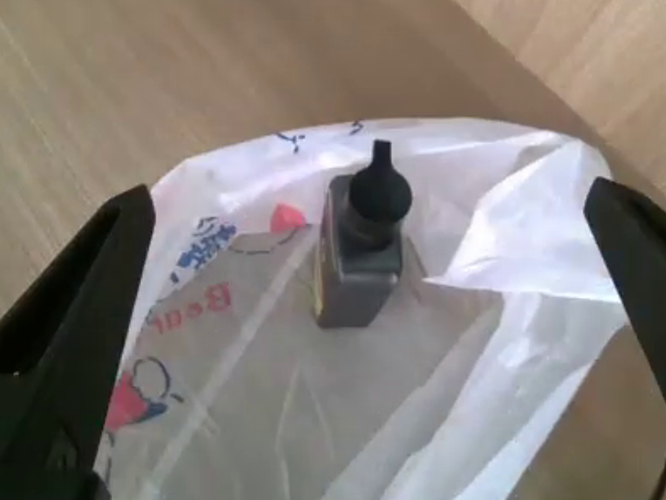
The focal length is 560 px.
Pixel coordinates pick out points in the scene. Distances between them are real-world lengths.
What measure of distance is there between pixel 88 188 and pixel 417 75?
9.95 inches

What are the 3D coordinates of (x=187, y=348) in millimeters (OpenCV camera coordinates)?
(-90, 61, 344)

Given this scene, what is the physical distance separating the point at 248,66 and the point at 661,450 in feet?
1.243

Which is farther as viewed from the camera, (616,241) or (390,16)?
(390,16)

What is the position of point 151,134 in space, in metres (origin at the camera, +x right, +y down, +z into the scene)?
(-0.125, -0.080, 0.377)

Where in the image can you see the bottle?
(356, 256)

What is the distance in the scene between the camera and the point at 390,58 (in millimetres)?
425

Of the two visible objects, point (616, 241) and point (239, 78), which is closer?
point (616, 241)

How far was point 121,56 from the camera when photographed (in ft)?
1.302

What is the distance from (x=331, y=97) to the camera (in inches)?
15.98

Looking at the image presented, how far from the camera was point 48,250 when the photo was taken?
0.340 meters

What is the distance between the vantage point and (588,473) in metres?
0.340

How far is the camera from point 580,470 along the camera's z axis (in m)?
0.340

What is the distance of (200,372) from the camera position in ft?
1.119

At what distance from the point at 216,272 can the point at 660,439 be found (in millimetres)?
301

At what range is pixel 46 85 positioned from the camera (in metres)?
0.381

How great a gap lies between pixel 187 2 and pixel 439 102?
0.211 meters

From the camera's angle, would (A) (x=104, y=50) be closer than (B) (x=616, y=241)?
No

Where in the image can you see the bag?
(495, 383)
